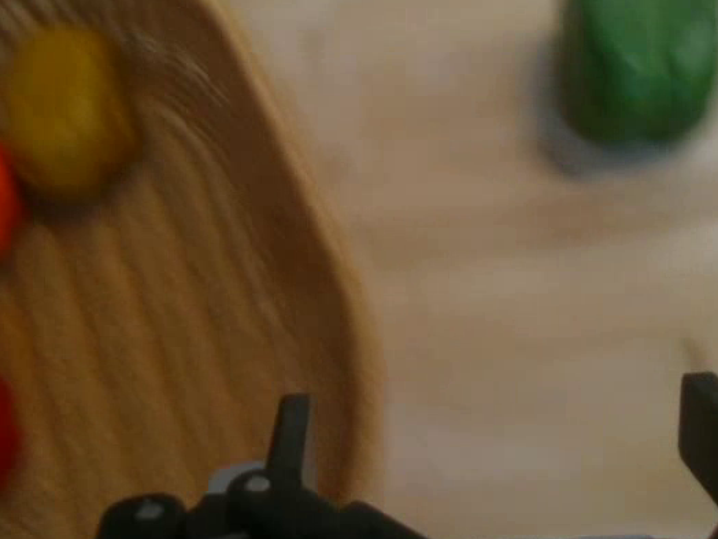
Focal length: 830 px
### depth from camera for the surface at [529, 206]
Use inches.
15.6 in

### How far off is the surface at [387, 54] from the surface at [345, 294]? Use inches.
6.4 in

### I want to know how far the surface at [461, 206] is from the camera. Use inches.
15.9 in

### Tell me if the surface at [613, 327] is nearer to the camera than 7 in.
No

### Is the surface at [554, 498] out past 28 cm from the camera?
Yes

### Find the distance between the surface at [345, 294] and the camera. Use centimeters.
33.2 cm

